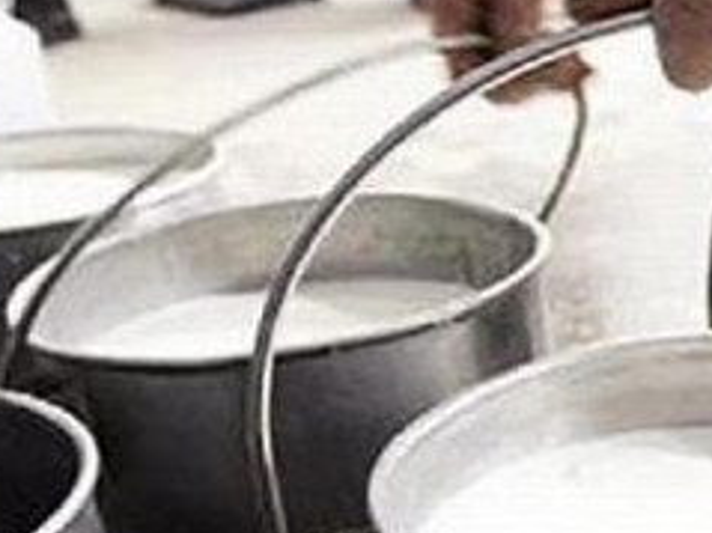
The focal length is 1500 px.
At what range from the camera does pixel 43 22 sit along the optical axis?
3.29 metres

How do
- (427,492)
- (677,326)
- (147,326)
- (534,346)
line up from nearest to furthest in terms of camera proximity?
(427,492) → (534,346) → (147,326) → (677,326)

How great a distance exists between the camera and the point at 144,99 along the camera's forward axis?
2.74 metres

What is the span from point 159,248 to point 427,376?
0.27 metres

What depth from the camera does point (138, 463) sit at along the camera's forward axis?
0.68 metres

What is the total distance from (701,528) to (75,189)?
0.59 m

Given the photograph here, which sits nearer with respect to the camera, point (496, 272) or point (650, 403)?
point (650, 403)

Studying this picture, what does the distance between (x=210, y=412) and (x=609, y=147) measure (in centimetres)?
152

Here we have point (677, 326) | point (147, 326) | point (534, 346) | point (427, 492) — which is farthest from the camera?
point (677, 326)

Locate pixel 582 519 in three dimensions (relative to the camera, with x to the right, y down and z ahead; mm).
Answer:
(91, 103, 612)

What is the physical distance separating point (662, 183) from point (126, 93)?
1.20 m

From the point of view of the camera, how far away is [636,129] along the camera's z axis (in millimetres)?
2163

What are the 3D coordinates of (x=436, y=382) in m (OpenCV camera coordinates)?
(0.04, 0.05, 0.67)

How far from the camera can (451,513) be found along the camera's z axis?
0.62m

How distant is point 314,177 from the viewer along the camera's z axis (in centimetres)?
212

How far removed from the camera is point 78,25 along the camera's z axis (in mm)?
3418

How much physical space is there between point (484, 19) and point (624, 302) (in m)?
0.87

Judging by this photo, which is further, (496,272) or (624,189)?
(624,189)

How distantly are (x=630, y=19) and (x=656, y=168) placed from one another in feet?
4.87

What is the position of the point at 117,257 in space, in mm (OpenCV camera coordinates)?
(-138, -5, 861)

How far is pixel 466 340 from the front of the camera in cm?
67

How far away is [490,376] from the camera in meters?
0.69
